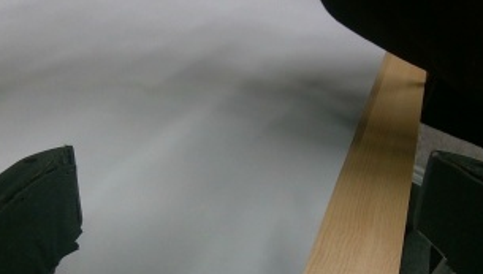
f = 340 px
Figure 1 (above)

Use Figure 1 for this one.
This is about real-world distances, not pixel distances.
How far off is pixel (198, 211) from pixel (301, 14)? Around 0.332 metres
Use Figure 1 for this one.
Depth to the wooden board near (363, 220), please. Around 0.227 metres
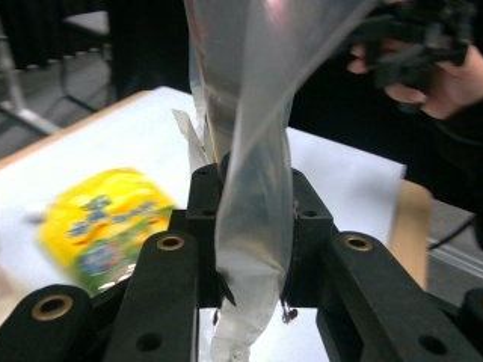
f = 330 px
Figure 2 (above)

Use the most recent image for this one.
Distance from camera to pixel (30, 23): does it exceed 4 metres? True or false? False
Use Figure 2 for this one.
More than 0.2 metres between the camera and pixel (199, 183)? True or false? False
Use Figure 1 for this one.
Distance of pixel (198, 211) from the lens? Around 0.178 metres
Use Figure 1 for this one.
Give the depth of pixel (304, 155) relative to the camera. Around 0.233 metres
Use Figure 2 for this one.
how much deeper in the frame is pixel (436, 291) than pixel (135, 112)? Around 0.601 metres
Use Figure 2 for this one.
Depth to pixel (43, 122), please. Around 1.603 metres
